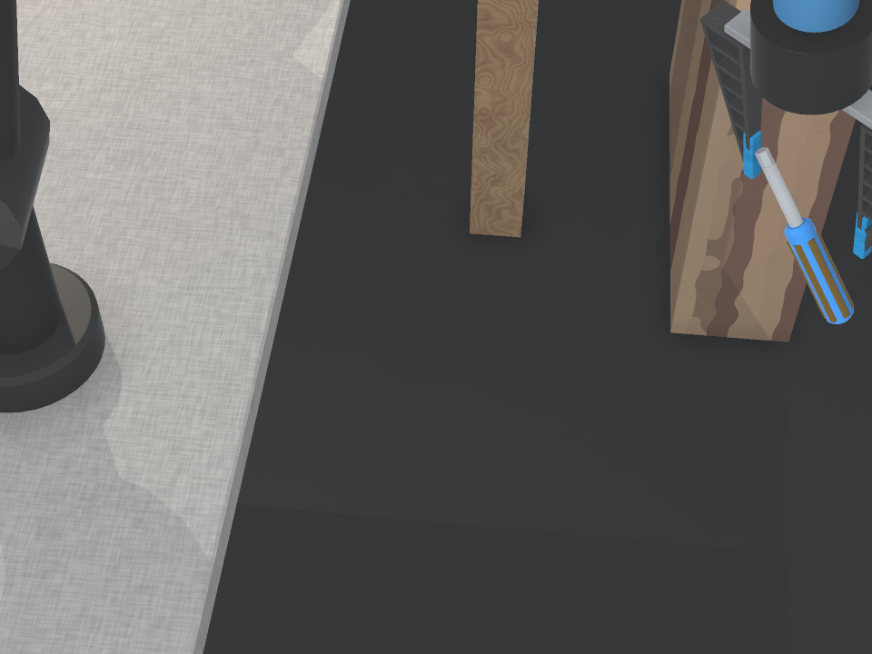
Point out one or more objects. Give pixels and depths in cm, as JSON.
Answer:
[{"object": "screwdriver", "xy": [808, 250], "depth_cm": 88.5}]

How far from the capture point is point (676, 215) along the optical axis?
2.140 metres

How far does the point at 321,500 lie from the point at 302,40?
0.851m

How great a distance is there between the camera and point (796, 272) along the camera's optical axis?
6.450ft

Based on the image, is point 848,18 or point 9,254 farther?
point 9,254

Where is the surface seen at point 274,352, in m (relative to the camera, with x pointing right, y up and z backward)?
(-0.228, -0.037, -2.062)

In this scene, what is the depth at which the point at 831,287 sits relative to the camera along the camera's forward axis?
89.7 centimetres

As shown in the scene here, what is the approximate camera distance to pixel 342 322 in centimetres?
209.9

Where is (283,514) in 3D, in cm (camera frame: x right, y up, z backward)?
(-19.7, -24.3, -188.7)

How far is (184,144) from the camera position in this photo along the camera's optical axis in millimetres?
1105

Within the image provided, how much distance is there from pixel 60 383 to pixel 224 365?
107 mm

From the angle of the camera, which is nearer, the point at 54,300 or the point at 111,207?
the point at 54,300

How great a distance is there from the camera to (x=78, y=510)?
892 mm

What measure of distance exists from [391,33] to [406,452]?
2.925 feet

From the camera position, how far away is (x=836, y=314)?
90.8 cm

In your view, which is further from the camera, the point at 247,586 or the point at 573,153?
the point at 573,153

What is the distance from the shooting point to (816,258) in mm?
887

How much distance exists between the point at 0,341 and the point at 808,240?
505 millimetres
